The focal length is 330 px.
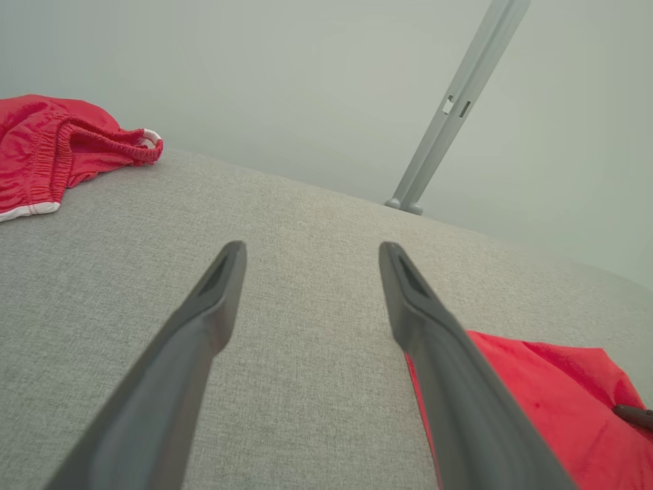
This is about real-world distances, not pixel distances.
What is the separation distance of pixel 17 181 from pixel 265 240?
22.6 centimetres

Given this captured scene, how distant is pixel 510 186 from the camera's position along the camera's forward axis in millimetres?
835

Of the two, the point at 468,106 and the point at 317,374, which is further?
the point at 468,106

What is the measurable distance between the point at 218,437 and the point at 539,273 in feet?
1.54

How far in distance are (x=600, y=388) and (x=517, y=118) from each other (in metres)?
0.61

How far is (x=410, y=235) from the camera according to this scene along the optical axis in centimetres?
43.6

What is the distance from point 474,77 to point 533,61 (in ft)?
0.38

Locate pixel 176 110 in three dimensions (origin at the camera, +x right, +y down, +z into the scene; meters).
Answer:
(-0.319, -0.287, 0.675)

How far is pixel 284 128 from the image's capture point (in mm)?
713

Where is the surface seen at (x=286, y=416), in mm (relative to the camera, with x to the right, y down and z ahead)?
(-25, 108, 210)

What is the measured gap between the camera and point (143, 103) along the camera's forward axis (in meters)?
0.66

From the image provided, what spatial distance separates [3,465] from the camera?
0.15m

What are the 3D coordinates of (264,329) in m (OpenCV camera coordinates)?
(-0.046, 0.064, 0.249)

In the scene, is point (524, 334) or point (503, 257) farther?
point (503, 257)

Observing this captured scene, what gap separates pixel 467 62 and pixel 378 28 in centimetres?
19.3

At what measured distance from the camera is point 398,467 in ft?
0.69

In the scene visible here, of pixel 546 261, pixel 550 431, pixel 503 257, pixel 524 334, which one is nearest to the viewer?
pixel 550 431

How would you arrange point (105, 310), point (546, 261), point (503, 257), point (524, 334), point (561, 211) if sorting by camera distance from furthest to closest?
point (561, 211) → point (546, 261) → point (503, 257) → point (524, 334) → point (105, 310)

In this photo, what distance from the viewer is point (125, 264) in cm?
25.1

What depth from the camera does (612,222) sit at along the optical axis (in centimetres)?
91.2

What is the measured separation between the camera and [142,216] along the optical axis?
0.979 feet

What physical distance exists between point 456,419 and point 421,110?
74.0cm

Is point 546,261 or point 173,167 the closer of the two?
point 173,167
